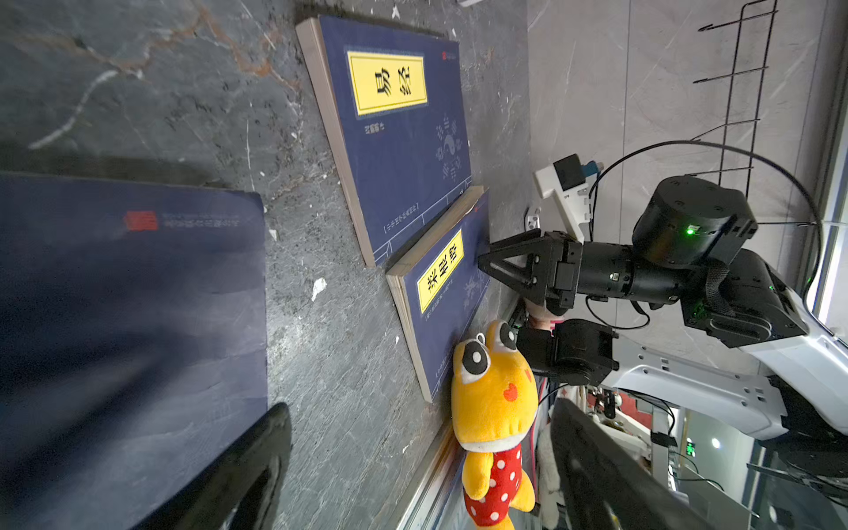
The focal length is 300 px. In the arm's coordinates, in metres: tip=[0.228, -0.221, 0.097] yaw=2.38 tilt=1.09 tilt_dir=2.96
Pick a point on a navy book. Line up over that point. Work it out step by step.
Navy book: pixel (134, 380)
Spot straight below the gripper: (260, 371)
Offset right in the picture: about -0.048 m
Offset up in the picture: about 0.013 m (as if seen from straight overhead; perspective puts the point's pixel below the landing spot)
Picture right, in the arm's axes = (cos(yaw), sin(yaw)) = (cos(2.38), sin(2.38)) = (-0.724, 0.690)
Picture up, in the arm's axes = (-sin(yaw), cos(yaw)) = (-0.690, -0.724)
Move = offset right * picture right + offset up * picture up = -0.048 * (-0.724, 0.690) + 0.013 * (-0.690, -0.724) = (0.026, -0.043) m
Goal = tip + move = (0.228, -0.221) + (0.026, -0.043) = (0.254, -0.264) m
Distance to move = sqrt(0.026^2 + (-0.043)^2) = 0.050 m
Lined up before moving (within 0.02 m)? 0.050 >= 0.02, so no
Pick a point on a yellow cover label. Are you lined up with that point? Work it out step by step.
Yellow cover label: pixel (390, 85)
Spot straight below the gripper: (260, 371)
Offset right in the picture: about 0.075 m
Offset up in the picture: about 0.161 m
Picture right, in the arm's axes = (cos(yaw), sin(yaw)) = (cos(2.38), sin(2.38)) = (-0.724, 0.690)
Picture up, in the arm's axes = (-sin(yaw), cos(yaw)) = (-0.690, -0.724)
Move = offset right * picture right + offset up * picture up = 0.075 * (-0.724, 0.690) + 0.161 * (-0.690, -0.724) = (-0.165, -0.065) m
Goal = tip + move = (0.228, -0.221) + (-0.165, -0.065) = (0.063, -0.286) m
Distance to move = sqrt((-0.165)^2 + (-0.065)^2) = 0.177 m
Lined up (within 0.02 m)? 0.177 >= 0.02, so no
